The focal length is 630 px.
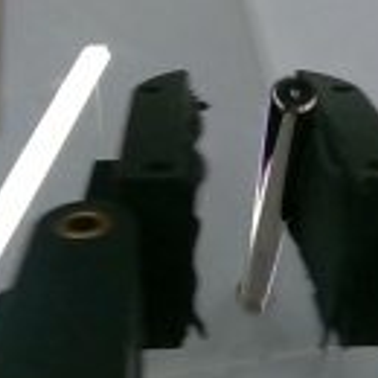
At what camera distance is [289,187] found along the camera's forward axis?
104mm

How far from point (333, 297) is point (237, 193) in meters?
0.059

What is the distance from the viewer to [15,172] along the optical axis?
150mm

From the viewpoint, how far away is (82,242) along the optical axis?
7.5 centimetres

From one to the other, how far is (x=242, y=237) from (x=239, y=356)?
2.6 cm

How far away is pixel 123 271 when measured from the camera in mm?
70

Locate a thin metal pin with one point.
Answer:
(271, 210)

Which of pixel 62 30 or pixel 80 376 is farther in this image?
pixel 62 30

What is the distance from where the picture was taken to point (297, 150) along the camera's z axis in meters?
0.099

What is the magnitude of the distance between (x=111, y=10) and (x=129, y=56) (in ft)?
0.060

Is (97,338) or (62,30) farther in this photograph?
(62,30)

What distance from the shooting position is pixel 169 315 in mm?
90

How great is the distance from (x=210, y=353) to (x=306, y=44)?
8.8 centimetres

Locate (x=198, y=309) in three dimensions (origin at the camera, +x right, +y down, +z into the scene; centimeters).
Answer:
(0.2, 2.5, 13.5)

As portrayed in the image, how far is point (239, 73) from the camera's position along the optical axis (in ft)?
0.544

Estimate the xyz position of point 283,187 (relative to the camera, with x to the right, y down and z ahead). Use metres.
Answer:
(0.016, 0.000, 0.104)

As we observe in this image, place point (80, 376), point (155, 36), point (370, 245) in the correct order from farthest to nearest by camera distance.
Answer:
point (155, 36) > point (370, 245) > point (80, 376)

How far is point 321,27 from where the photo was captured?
17.4 centimetres
